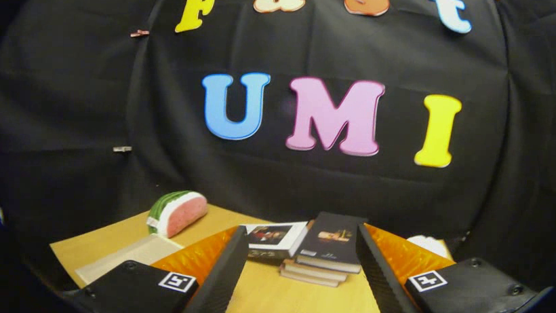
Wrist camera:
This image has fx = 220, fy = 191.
<question>Please tell me the depth of the point at (302, 301) as seen from the camera. In cm, please.</question>
<answer>Looks like 43.2 centimetres.</answer>
<question>Please determine how far apart the point at (302, 301) and the point at (373, 110) are. In cm, please.</question>
<answer>Roughly 74.1 centimetres in a straight line.</answer>
<question>From where this photo was taken, how far away is the point at (373, 110) (cm)?</question>
<answer>74.1 centimetres.</answer>
<question>Which is more close to camera, the point at (308, 270) or the point at (463, 87)?</question>
<answer>The nearer one is the point at (308, 270).</answer>
<question>Give the 3D distance separating the point at (308, 270) and the point at (437, 12). In cm, please.</question>
<answer>Just about 114.5 centimetres.</answer>
<question>Length of the straight line joining the point at (422, 28) and the point at (463, 87) (cm)?</question>
<answer>31.8 centimetres or so.</answer>
